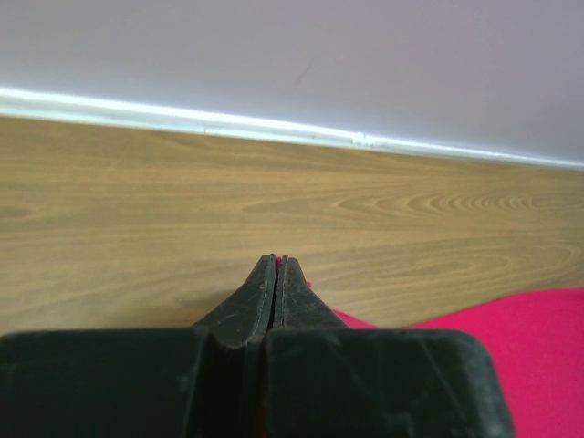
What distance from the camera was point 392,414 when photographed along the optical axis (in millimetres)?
29

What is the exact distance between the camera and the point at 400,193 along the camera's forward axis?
0.390 metres

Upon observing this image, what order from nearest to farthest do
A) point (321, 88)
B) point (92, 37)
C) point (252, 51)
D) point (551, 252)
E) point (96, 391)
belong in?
point (96, 391)
point (92, 37)
point (252, 51)
point (321, 88)
point (551, 252)

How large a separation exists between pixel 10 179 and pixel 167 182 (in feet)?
0.326

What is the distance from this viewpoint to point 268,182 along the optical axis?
0.321 meters

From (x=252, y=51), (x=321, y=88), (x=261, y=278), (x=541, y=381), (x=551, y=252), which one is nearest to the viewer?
(x=261, y=278)

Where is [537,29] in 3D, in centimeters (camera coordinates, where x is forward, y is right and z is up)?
(28.8, 19.9, 15.9)

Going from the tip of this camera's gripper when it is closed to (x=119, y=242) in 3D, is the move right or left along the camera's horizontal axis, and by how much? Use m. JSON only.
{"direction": "left", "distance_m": 0.117}

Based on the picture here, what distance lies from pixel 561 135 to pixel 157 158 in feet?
1.786

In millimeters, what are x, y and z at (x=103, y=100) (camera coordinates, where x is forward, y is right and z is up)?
(278, -150, 97)

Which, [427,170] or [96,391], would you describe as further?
[427,170]

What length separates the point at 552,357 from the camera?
15.71 inches

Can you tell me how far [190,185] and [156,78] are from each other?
8.4 centimetres

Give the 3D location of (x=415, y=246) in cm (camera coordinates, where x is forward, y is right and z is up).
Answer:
(37.3, 12.7, -2.4)

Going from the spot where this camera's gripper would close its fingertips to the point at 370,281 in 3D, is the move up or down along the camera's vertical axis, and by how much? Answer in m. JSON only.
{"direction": "down", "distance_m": 0.037}

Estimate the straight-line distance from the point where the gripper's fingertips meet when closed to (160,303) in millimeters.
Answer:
138

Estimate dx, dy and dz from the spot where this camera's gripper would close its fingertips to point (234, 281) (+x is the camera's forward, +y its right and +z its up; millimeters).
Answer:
(127, -41, -28)

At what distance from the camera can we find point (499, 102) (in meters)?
0.389

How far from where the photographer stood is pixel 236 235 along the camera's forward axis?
0.290 m

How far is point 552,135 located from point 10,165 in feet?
2.035

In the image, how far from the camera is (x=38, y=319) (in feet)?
0.705

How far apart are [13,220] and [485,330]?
1.390ft

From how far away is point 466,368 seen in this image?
32mm

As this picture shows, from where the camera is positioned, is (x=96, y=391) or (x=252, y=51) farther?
(x=252, y=51)

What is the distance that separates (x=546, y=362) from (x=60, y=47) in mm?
533

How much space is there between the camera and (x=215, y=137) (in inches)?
12.30

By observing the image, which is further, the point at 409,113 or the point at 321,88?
the point at 409,113
